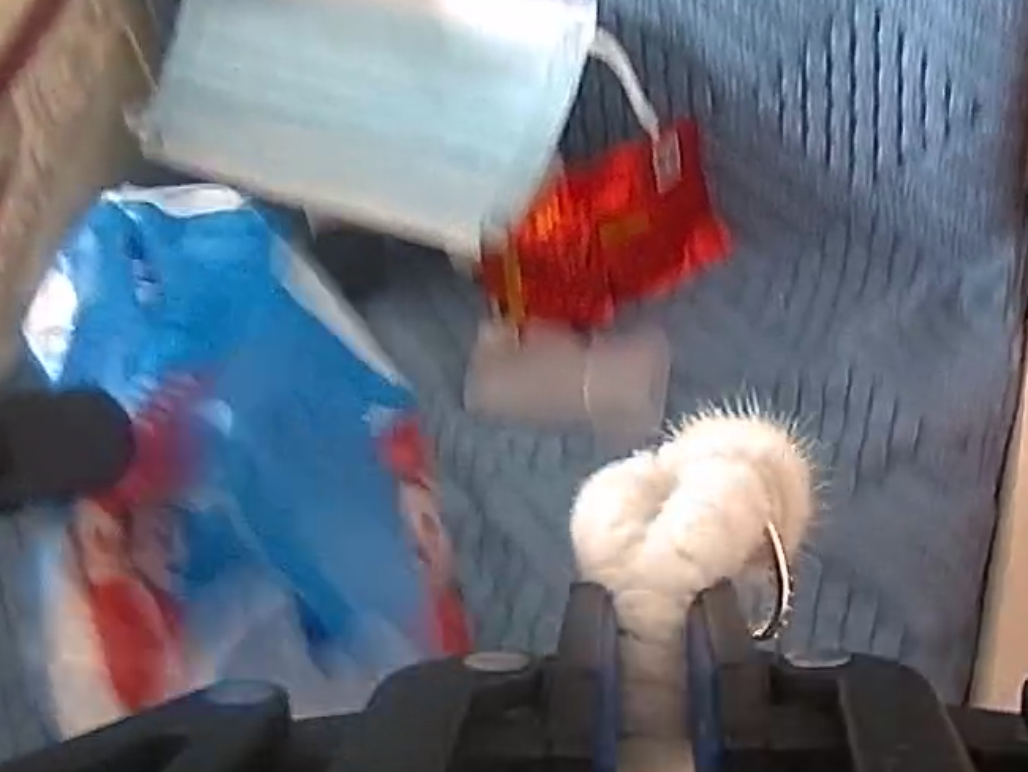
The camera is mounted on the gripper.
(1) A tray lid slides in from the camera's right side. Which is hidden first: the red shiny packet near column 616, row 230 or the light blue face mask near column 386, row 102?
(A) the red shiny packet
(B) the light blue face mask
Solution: (A) the red shiny packet
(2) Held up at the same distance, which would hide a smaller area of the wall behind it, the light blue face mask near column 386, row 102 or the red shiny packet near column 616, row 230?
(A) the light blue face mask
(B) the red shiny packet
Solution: (B) the red shiny packet
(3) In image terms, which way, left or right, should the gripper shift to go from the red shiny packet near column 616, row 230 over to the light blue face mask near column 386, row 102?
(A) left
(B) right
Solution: (A) left
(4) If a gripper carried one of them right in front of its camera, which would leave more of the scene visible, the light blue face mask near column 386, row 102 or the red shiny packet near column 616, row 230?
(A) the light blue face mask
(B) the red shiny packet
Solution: (B) the red shiny packet
